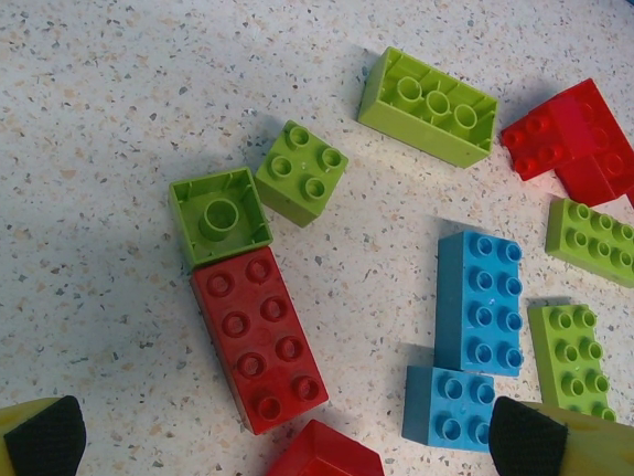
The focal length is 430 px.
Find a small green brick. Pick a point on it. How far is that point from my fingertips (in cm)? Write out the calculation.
Where the fingertips would meet: at (286, 422), depth ≈ 9.3 cm
Small green brick: at (586, 238), depth ≈ 22.6 cm
Forward = object depth - fingertip depth = 22.6 - 9.3 = 13.3 cm
Right of the fingertips ≈ 16.1 cm
Down from the fingertips ≈ -4.8 cm
Total distance = √(forward² + right² + down²) = √(13.3² + 16.1² + (-4.8)²) = 21.4 cm
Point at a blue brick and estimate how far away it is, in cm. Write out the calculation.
Location: (477, 320)
Edge pixels: (478, 371), (481, 235)
Span in the image = √((481 - 478)² + (371 - 235)²) = 136 px
Physical span ≈ 6.1 cm
Depth = focal length · physical span / span in the image = 430 · 6.1 / 136 = 19.3 cm
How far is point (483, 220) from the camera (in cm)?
22.5
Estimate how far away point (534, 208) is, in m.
0.237
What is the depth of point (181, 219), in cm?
15.6
